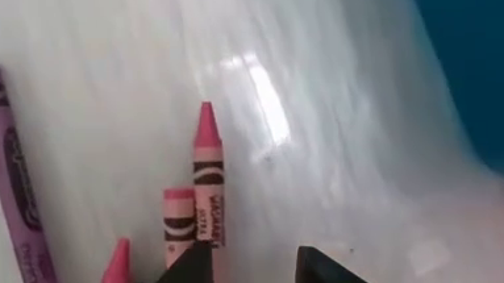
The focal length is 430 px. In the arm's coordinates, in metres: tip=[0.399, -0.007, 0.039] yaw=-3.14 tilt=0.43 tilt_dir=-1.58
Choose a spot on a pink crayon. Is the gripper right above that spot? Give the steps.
Pink crayon: at (209, 223)
Where the gripper would land: (253, 261)
Gap right in the picture ≈ -0.012 m
Gap up in the picture ≈ 0.011 m
Picture right, in the arm's axes = (cos(yaw), sin(yaw)) = (cos(-3.14), sin(-3.14)) = (-1.000, -0.002)
Picture up, in the arm's axes = (-sin(yaw), cos(yaw)) = (0.002, -1.000)
Move = gap right × picture right + gap up × picture up = -0.012 × (-1.000, -0.002) + 0.011 × (0.002, -1.000) = (0.012, -0.011) m
Goal = tip + move = (0.399, -0.007) + (0.012, -0.011) = (0.411, -0.018) m
Length of the move = √(0.012² + (-0.011)²) = 0.016 m
Lined up (within 0.02 m)? 0.016 < 0.02, so yes
